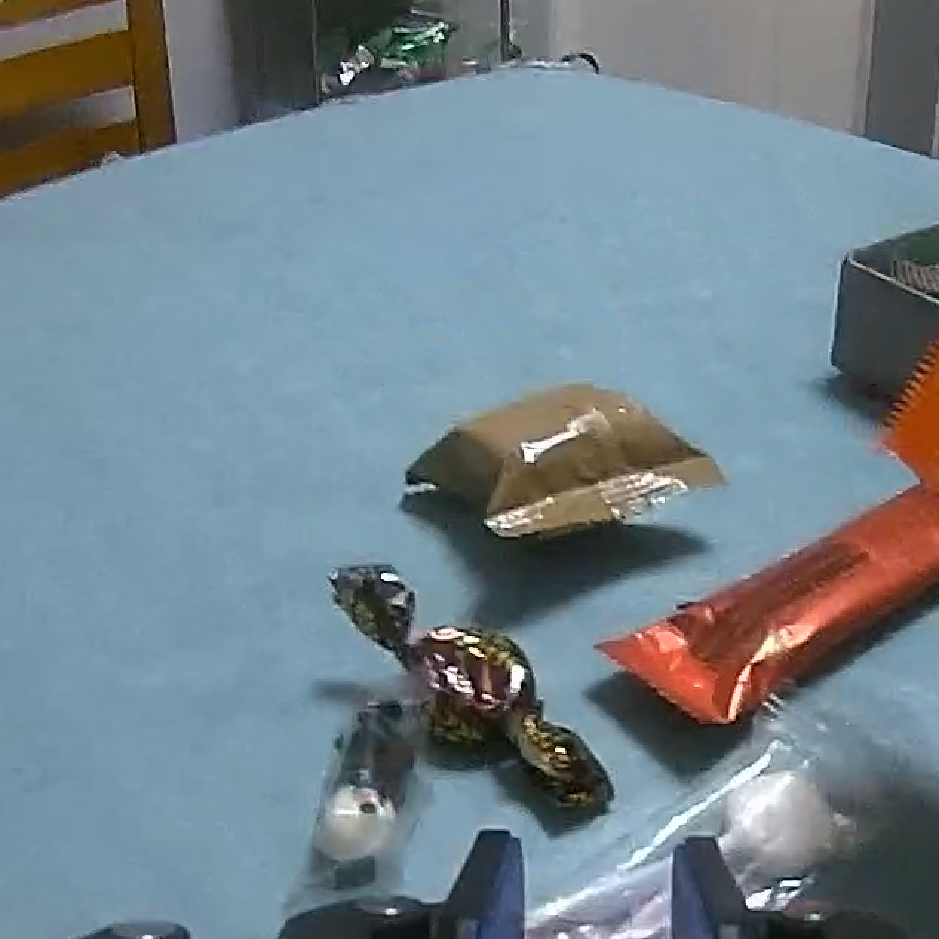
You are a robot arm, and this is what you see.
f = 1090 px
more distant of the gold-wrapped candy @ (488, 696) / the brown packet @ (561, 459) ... brown packet
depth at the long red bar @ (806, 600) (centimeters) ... 23.4
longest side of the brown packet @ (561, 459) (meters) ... 0.064
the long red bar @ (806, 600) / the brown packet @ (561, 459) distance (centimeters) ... 6.5
